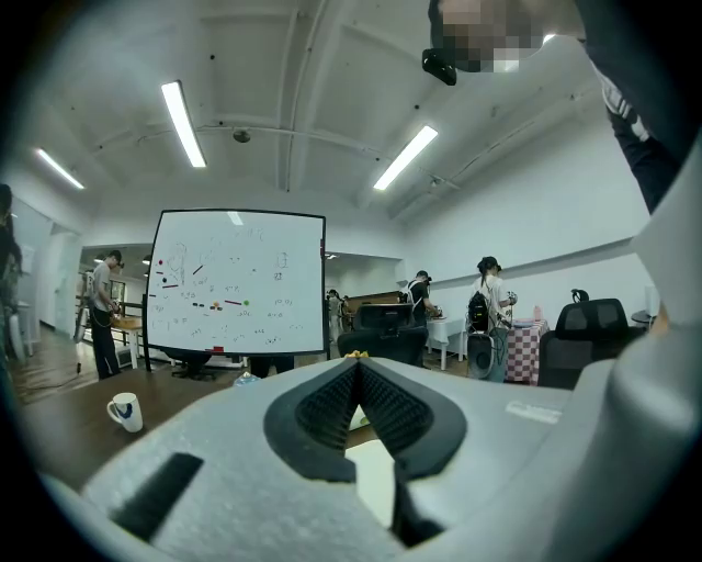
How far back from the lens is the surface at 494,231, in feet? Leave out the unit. 6.5
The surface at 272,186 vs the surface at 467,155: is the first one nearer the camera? Nope
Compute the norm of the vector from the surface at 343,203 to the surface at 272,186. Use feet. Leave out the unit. 4.9
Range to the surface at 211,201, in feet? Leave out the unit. 7.5
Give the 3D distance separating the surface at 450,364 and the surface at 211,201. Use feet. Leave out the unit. 16.2
